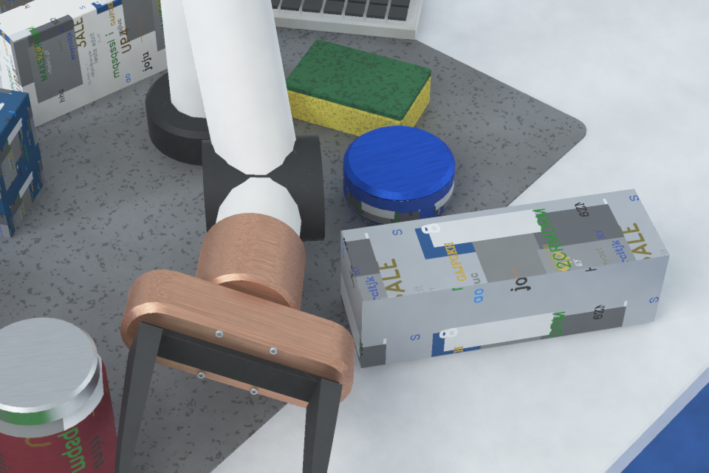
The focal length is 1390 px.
1. Judging by depth only, is the box at pixel x=500, y=276 nearer to the viewer than the sponge at pixel x=356, y=89? Reply YES or NO.
YES
2. For this image, determine the depth of the can at pixel x=398, y=174. Roughly is fine.
104 cm
3. distance from camera to the surface at x=357, y=8? Roughly is fine.
123 cm
4. Depth of the surface at x=38, y=406 from the viewer? Roughly is fine.
76 cm
5. The surface at x=195, y=125 vs the surface at x=60, y=359, which is nearer the lens?
the surface at x=60, y=359
6. How far back from the lens is the surface at x=629, y=281? Roughly is fine.
95 cm
7. how far away is the surface at x=3, y=58 from the camera in this shot
Roughly is fine.
110 cm
